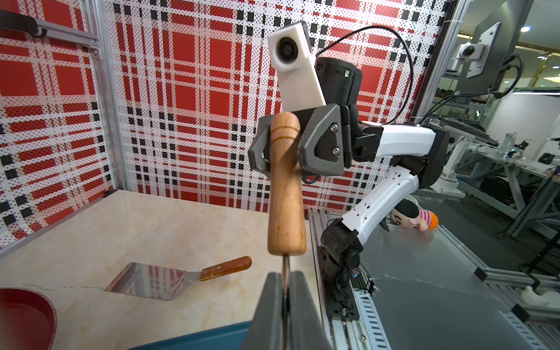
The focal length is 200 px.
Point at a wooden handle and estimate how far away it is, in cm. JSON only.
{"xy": [286, 221], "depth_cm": 13.5}
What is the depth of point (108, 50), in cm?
62.1
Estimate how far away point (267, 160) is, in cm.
16.7
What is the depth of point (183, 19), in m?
0.597
